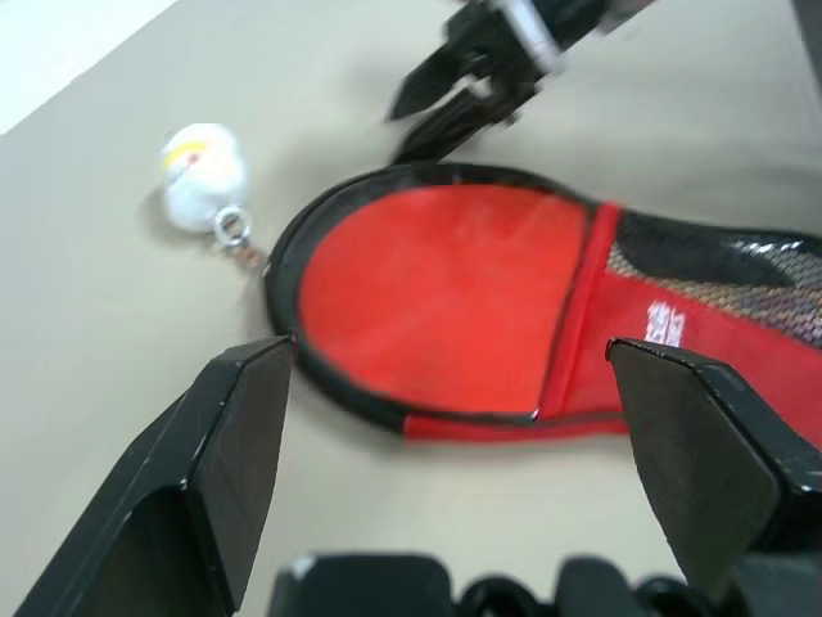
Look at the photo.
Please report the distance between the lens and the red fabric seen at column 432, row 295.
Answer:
0.258 m, roughly.
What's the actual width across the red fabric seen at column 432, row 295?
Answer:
0.133 m or so.
